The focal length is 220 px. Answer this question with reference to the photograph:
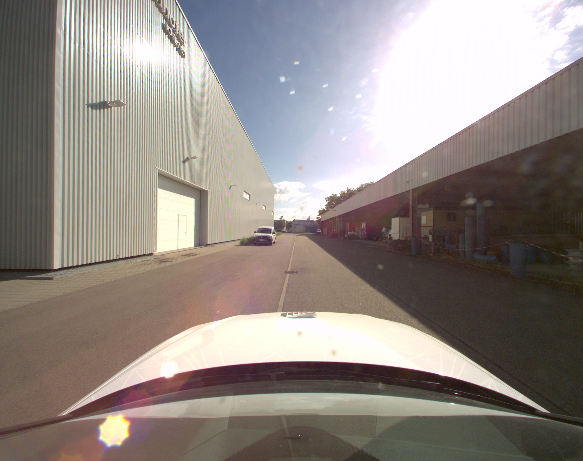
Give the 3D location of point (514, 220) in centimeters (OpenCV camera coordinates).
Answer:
(1460, -54, 1452)

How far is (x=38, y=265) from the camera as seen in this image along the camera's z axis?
255 inches

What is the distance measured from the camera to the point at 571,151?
10.3m

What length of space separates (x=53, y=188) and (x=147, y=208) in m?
3.98

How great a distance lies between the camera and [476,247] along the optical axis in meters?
9.81

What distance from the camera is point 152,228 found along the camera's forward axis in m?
10.8

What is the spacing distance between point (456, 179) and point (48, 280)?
1899 centimetres

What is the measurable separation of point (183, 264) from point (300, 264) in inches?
195

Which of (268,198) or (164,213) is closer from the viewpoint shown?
(164,213)

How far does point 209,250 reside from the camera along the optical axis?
14.3 meters

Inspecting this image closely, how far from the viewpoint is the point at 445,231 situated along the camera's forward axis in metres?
12.4

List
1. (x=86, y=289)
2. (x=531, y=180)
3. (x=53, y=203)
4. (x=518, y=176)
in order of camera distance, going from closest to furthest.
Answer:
(x=86, y=289), (x=53, y=203), (x=531, y=180), (x=518, y=176)

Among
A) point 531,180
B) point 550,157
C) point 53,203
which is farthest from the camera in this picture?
point 531,180

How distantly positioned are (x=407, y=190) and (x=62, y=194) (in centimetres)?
1623

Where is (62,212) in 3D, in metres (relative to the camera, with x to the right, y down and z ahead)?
(-7.10, -0.51, 6.66)

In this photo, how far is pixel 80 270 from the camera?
273 inches

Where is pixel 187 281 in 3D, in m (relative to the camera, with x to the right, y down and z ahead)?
(-3.10, 1.48, 6.26)

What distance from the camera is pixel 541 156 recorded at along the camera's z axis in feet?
36.9

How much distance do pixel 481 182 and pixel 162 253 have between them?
74.7 ft

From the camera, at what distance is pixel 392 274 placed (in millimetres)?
7161

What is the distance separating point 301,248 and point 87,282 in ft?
44.3

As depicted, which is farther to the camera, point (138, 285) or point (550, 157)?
point (550, 157)

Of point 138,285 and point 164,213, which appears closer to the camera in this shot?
point 138,285
